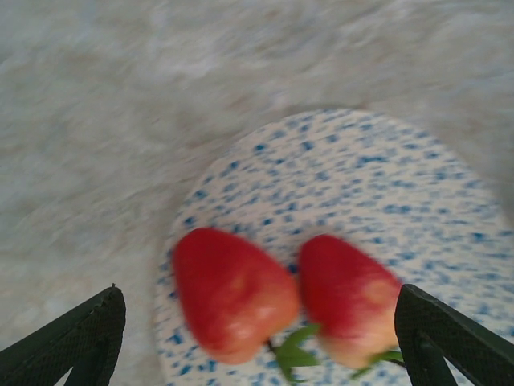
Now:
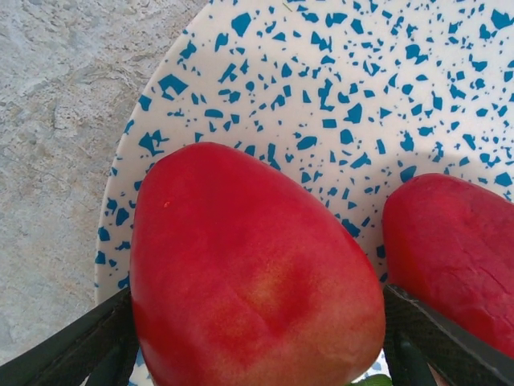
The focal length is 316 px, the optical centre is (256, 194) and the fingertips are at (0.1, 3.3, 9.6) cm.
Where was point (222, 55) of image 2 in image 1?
[225, 180]
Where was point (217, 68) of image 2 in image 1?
[222, 186]
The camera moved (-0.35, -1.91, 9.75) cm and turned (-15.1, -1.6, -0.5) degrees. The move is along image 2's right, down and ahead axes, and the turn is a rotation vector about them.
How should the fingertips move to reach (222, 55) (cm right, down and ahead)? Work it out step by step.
Same point in image 1: (225, 180)
Lens distortion: small
With the camera's turn undone = (225, 180) rotated by (15.1, 1.6, 0.5) degrees = (233, 93)
Shift in y = 93 - 55 = 38 px
Pixels from centre = 93 - 194 = -101 px
Depth = (focal length × move down - pixels from centre × move ahead) / shift = (316 × (-1.91) - (-101) × 9.75) / 38 = (-603.56 - (-984.75)) / 38 = 381.19 / 38 = 10.0 cm
Right of the camera = (x - centre x) × depth / focal length = (222 - 256) × 10.0 / 316 = -1.1 cm
Down from the camera = (y - centre y) × depth / focal length = (55 - 194) × 10.0 / 316 = -4.4 cm
From the fingertips = (right, down, depth) - fingertips = (-1.1, -4.4, 10.0) - (0.1, 3.3, 9.6) = (-1.2, -7.7, 0.4) cm
Between the fingers? no
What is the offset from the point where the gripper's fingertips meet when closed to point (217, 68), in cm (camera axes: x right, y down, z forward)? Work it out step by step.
Same point in image 1: (222, 186)
Lens distortion: small
With the camera's turn undone = (222, 186) rotated by (15.1, 1.6, 0.5) degrees = (230, 100)
Shift in y = 100 - 68 = 32 px
Pixels from centre = 100 - 194 = -94 px
Depth = (focal length × move down - pixels from centre × move ahead) / shift = (316 × (-1.91) - (-94) × 9.75) / 32 = (-603.56 - (-916.5)) / 32 = 312.94 / 32 = 9.8 cm
Right of the camera = (x - centre x) × depth / focal length = (217 - 256) × 9.8 / 316 = -1.2 cm
Down from the camera = (y - centre y) × depth / focal length = (68 - 194) × 9.8 / 316 = -3.9 cm
From the fingertips = (right, down, depth) - fingertips = (-1.2, -3.9, 9.8) - (0.1, 3.3, 9.6) = (-1.3, -7.2, 0.2) cm
Between the fingers? no
